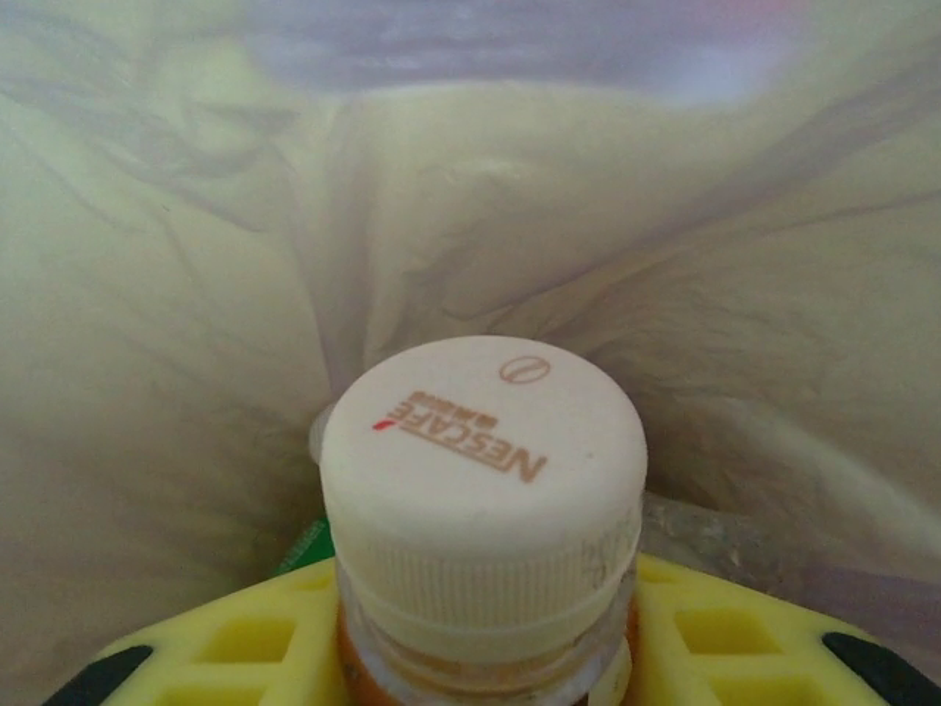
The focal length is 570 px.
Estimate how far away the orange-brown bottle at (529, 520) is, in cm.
5.9
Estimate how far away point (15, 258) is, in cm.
10.4
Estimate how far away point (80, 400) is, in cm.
13.8
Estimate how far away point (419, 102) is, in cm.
10.8
